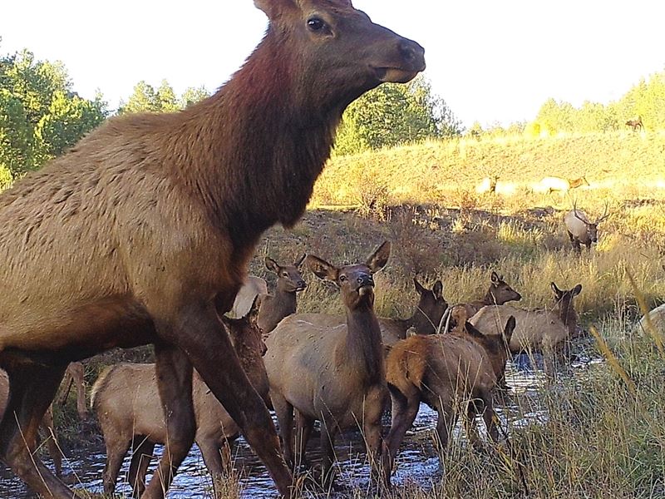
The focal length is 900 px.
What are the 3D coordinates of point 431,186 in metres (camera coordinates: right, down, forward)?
(3.67, -2.32, 33.38)

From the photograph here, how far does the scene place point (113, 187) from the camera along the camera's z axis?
162 inches

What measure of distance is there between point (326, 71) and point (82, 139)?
4.72 ft

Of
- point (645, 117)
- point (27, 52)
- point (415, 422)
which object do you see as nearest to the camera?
point (415, 422)

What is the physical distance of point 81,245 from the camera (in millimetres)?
4043

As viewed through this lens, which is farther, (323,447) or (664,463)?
(323,447)

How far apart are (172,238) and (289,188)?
0.59 meters

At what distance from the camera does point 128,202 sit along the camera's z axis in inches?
158

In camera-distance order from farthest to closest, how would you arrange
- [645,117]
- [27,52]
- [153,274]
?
[645,117]
[27,52]
[153,274]

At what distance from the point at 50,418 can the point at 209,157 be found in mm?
4516

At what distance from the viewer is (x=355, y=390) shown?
7238 millimetres

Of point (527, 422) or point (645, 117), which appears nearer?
point (527, 422)

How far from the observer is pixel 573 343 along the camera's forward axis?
1186cm

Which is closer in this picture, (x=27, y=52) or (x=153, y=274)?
(x=153, y=274)

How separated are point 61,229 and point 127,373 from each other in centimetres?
387

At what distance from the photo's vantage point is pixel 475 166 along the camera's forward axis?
43.6 meters

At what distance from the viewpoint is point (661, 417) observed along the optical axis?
499 centimetres

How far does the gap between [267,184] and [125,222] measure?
25.6 inches

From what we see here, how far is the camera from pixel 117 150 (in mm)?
4336

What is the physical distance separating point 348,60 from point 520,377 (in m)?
6.62

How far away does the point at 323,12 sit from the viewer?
158 inches

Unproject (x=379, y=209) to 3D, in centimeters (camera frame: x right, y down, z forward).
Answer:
(116, -97, 2228)

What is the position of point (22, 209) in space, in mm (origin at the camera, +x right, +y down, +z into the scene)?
(-1493, -190, 4355)
